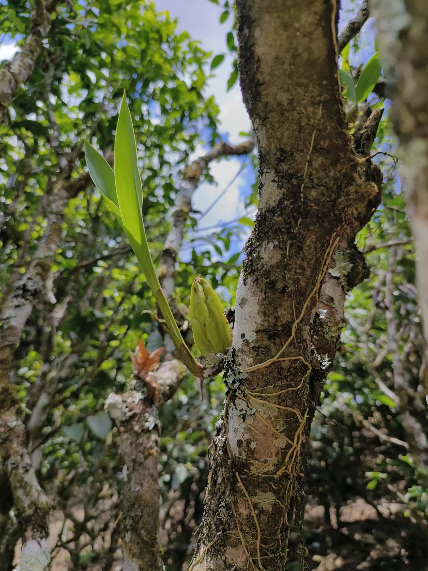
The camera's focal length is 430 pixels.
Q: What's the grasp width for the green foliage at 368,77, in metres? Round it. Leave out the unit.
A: 0.02
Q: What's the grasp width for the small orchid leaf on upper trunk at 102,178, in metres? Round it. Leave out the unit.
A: 0.02
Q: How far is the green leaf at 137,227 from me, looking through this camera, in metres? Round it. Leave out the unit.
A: 0.37
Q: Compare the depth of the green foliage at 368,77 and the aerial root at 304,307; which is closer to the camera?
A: aerial root
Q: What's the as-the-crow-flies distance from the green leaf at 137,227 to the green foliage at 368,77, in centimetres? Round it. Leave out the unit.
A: 30
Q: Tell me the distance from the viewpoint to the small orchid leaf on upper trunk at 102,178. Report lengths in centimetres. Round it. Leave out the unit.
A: 40
